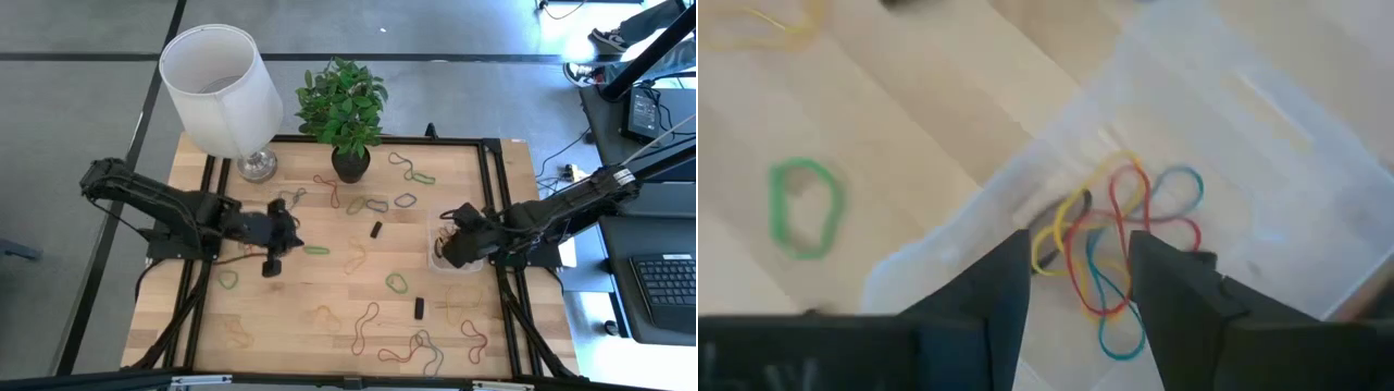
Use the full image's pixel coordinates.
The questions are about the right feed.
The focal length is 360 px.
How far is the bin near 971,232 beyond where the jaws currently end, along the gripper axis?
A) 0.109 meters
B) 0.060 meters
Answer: A
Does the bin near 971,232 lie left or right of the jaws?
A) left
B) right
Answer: A
